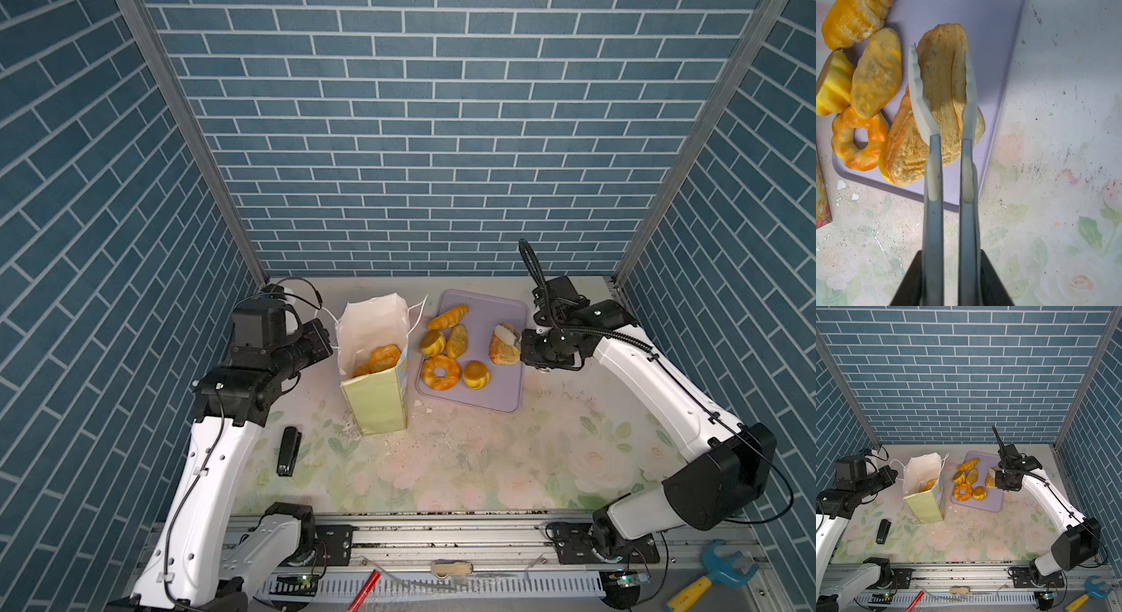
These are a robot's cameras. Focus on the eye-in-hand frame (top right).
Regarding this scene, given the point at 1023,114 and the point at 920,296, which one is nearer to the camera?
the point at 920,296

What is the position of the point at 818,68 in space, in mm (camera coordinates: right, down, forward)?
(-268, -142, 282)

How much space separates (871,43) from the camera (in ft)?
0.773

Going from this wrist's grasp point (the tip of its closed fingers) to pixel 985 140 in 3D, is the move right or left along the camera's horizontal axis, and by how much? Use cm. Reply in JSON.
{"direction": "right", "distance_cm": 3.6}

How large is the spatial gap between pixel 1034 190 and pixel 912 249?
231mm

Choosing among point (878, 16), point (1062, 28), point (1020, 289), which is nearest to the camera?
point (878, 16)

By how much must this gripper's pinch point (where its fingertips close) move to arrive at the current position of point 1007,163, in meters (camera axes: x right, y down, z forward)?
(0.071, -0.038, 0.188)

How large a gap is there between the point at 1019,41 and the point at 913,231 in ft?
1.090

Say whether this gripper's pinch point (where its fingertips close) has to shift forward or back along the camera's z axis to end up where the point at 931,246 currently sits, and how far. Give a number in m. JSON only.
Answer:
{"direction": "back", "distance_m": 0.023}

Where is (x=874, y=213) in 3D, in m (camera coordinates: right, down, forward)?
(-0.175, 0.106, 0.296)

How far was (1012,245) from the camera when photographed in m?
0.285

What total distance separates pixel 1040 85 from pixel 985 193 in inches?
6.79

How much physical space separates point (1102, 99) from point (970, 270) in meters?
0.296

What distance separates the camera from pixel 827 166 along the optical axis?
0.295m

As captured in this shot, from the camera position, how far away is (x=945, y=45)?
14.8cm

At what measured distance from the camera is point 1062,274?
285 millimetres

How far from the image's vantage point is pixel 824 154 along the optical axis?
0.964 feet

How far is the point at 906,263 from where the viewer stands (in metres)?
0.298

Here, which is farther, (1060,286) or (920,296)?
(1060,286)

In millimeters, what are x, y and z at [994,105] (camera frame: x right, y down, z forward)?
(37, -66, 273)

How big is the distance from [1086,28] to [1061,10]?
0.138 feet

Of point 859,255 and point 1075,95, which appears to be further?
point 859,255

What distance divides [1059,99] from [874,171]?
0.315m

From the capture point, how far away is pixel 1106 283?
28.3 centimetres

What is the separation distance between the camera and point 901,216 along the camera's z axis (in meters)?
0.293

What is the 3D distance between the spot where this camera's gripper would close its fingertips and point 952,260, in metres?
0.235

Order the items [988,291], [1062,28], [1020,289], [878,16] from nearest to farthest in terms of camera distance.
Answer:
1. [988,291]
2. [878,16]
3. [1062,28]
4. [1020,289]
